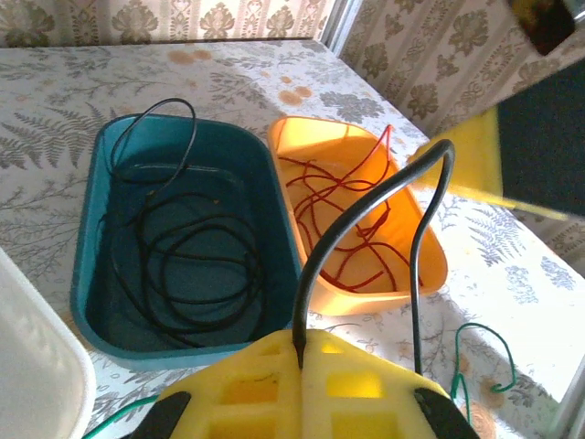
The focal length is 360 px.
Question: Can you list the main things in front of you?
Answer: Bins, coloured wires, patterned tablecloth, wallpaper

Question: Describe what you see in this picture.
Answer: A yellow gripper is over a table with a floral cloth, holding a dark wire near a teal bin of black wire and an orange bin of red wire, with a green wire lying on the table and part of a white container at the left.

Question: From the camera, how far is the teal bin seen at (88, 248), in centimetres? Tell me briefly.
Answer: The teal bin seen at (88, 248) sits 25.4 centimeters from the camera.

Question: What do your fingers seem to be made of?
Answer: Plastic

